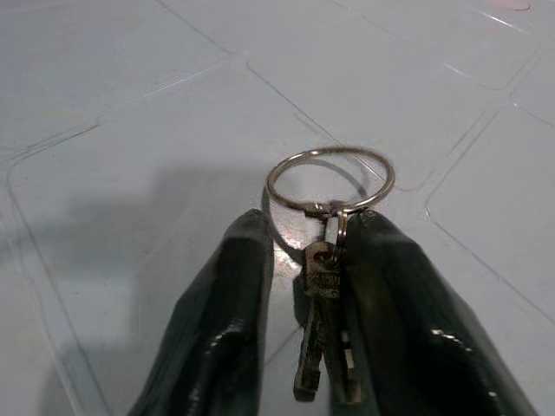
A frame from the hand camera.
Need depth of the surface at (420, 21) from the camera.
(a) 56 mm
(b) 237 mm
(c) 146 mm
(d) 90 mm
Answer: (b) 237 mm
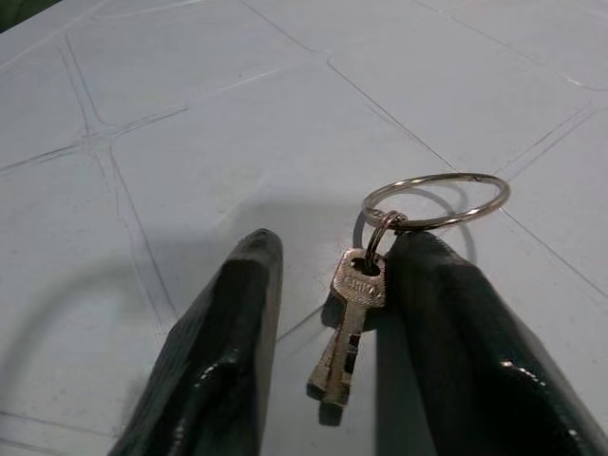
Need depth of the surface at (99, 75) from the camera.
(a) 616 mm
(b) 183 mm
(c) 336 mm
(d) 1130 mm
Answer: (b) 183 mm
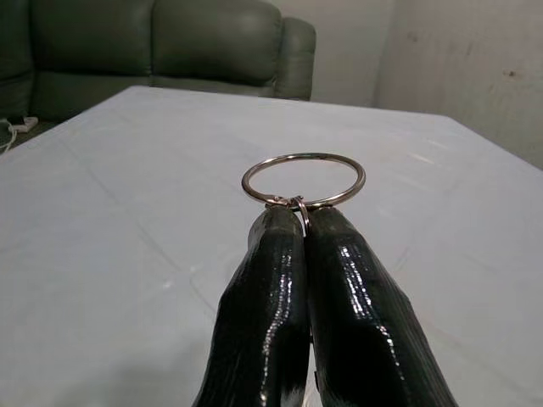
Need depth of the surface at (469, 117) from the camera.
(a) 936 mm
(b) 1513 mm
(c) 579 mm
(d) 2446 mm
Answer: (a) 936 mm
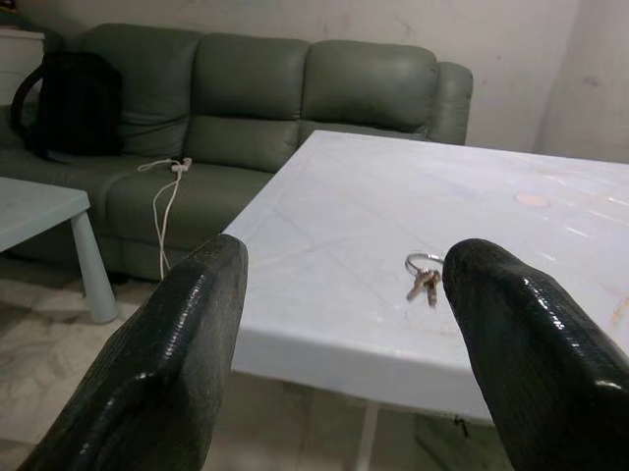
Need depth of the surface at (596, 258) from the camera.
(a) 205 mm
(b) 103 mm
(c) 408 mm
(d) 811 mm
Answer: (c) 408 mm
